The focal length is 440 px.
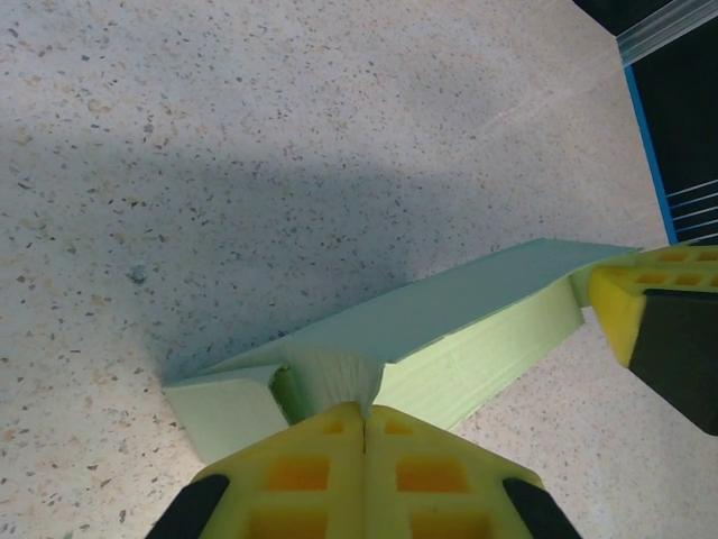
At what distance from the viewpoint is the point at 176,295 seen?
196mm

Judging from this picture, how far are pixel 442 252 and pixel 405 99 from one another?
0.389ft

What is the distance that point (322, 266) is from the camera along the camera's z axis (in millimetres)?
246

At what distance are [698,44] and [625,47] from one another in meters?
0.093

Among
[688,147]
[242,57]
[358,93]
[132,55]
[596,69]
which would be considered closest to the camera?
[132,55]

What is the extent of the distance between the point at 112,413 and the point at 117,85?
0.482 ft

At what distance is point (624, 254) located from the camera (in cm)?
18.1

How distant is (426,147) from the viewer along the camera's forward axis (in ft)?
1.071

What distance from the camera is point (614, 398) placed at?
0.400 meters

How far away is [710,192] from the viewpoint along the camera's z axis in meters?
0.608

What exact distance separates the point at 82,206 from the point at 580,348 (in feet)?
1.271

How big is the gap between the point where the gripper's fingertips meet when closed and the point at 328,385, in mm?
25

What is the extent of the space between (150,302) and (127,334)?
16 mm

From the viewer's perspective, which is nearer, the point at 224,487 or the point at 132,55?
the point at 224,487

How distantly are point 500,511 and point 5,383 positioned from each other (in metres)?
0.175

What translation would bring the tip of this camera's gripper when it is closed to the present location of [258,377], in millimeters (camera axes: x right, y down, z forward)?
(-30, -3, 32)

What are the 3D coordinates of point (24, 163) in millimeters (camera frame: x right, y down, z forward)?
(-134, -42, 173)

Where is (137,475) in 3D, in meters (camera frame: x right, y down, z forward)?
(-0.087, 0.081, 0.170)

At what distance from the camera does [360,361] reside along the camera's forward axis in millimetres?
104

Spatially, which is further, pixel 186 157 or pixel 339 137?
pixel 339 137

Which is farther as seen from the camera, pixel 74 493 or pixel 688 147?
pixel 688 147

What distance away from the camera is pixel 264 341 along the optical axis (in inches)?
8.45

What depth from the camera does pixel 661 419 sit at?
44.7 centimetres

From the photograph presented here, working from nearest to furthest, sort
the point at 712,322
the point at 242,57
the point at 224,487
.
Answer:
the point at 224,487, the point at 712,322, the point at 242,57

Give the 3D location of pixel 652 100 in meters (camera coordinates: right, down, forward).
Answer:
(0.462, -0.265, 0.680)

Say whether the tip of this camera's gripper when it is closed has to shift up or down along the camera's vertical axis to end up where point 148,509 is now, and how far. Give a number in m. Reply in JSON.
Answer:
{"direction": "down", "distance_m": 0.060}

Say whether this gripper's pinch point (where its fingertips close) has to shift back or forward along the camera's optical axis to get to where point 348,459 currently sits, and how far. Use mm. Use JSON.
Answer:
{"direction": "back", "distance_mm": 25}
